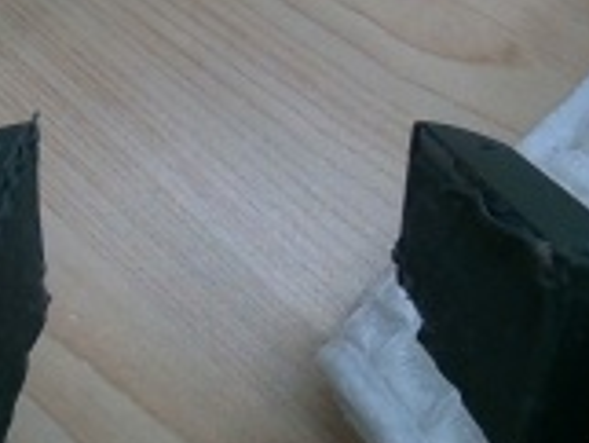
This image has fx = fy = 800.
Q: How far into the scene is the spot at pixel [56, 411], counting from the camera? Reply in plain English.
A: I'd estimate 15.4 centimetres.
Q: Quick one: the spot at pixel [166, 254] nearer the lens than the spot at pixel [451, 250]? True or false?
A: False
Q: So how far away from us is the spot at pixel [503, 126] in this picture? Reply in plain English.
A: I'd say 17.7 centimetres.
